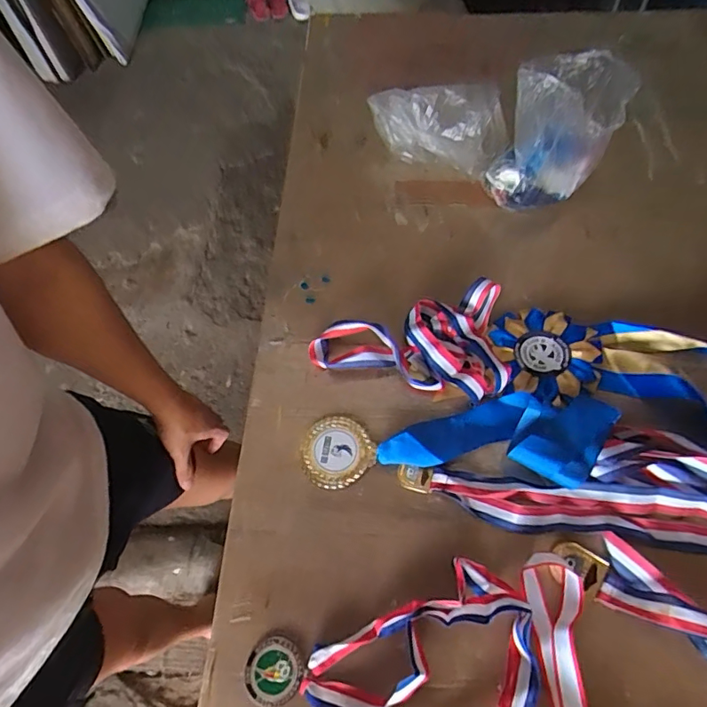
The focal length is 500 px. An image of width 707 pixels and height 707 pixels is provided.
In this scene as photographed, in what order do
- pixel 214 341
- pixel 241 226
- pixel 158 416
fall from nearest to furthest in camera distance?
pixel 158 416 → pixel 214 341 → pixel 241 226

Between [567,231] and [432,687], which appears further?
[567,231]

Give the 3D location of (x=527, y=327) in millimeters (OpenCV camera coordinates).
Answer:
(203, -31, 588)

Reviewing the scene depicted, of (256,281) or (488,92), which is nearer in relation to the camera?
(488,92)

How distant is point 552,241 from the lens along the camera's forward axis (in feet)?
2.150

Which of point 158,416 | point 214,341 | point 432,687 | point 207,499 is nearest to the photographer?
point 432,687

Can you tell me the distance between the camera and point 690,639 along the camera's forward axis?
419mm

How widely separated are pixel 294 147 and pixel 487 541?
0.618 metres

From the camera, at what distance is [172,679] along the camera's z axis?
1082 millimetres

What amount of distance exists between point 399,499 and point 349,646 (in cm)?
13.5

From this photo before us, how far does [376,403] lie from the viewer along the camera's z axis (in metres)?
0.553

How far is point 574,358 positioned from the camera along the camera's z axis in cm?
54.8

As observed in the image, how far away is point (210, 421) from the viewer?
651mm

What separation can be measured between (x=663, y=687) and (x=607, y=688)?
4.5cm

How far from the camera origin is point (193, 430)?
23.83 inches

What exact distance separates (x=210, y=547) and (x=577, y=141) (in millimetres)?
1086

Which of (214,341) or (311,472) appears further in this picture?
(214,341)

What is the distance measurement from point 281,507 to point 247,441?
8.1 centimetres

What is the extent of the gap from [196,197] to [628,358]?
65.15 inches

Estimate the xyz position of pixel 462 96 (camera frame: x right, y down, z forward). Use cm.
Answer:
(14.1, -33.3, 65.0)

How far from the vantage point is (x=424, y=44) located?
85.3 cm

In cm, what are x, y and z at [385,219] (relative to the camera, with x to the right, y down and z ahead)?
(4.4, -18.3, 68.9)

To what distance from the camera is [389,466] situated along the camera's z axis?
0.505m
